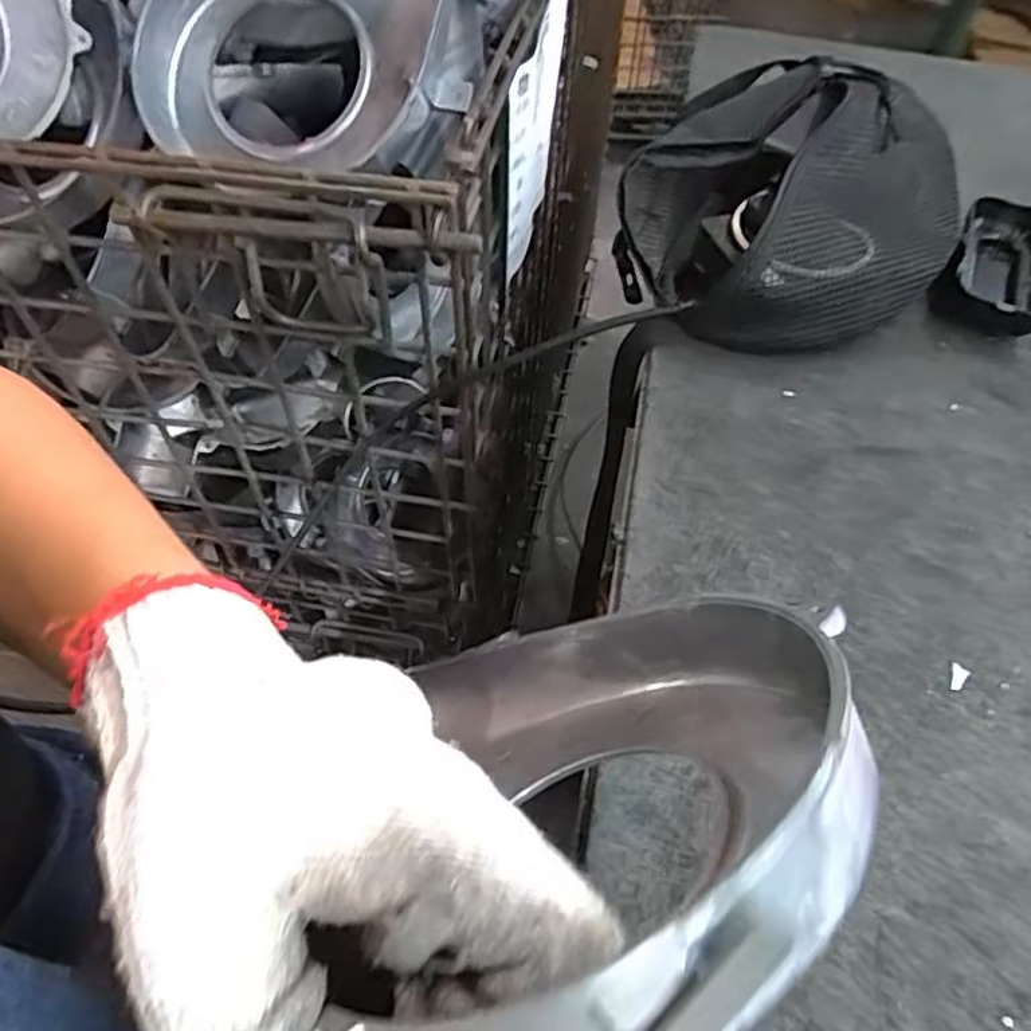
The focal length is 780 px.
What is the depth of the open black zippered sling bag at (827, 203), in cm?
47.2
